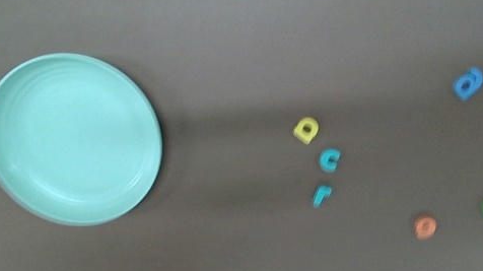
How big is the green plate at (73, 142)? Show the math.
Real size ≈ 19.7 cm
Edges: (7, 74), (136, 203)
Apparent size = sqrt((136 - 7)^2 + (203 - 74)^2) = 182 px
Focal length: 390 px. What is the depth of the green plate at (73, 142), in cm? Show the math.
Depth = focal length * real size / apparent size = 390 * 19.7 / 182 = 42.2 cm
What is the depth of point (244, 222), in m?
0.50
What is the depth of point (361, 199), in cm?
49.5
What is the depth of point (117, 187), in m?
0.47
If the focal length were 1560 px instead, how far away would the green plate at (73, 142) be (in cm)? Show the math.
Depth = focal length * real size / apparent size = 1560 * 19.7 / 182 = 168.9 cm
